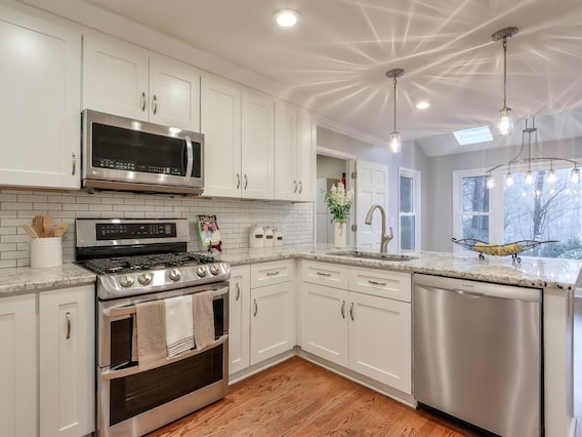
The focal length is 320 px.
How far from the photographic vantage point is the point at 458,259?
2.30 m

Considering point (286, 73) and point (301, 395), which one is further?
point (286, 73)

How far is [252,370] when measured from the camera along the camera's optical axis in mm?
2507

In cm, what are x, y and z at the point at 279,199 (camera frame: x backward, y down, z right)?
(-304, -18, -11)

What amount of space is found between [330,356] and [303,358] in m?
0.35

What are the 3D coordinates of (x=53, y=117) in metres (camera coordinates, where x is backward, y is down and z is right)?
(-1.75, -0.56, -1.32)

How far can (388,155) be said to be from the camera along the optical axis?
5147 mm

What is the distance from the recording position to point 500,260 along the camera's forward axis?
7.36ft

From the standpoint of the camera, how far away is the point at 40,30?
5.58 feet

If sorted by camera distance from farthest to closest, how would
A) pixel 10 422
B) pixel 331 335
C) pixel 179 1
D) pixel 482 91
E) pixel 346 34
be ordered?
pixel 482 91
pixel 331 335
pixel 346 34
pixel 179 1
pixel 10 422

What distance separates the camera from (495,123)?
4162mm

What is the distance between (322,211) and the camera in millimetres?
4807

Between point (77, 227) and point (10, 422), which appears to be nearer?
point (10, 422)

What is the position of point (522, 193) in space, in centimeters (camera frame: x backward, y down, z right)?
(-568, -43, 397)

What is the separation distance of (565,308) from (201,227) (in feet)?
7.67

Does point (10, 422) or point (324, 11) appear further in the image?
point (324, 11)

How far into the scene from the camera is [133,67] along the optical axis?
2.06 metres

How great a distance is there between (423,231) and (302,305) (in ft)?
14.5

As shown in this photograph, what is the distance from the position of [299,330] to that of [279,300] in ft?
1.21

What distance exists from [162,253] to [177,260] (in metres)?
0.39

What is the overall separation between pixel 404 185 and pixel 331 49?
156 inches

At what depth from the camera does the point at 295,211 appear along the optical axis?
11.9 feet

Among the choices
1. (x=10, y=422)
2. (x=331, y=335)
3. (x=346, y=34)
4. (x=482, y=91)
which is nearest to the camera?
(x=10, y=422)
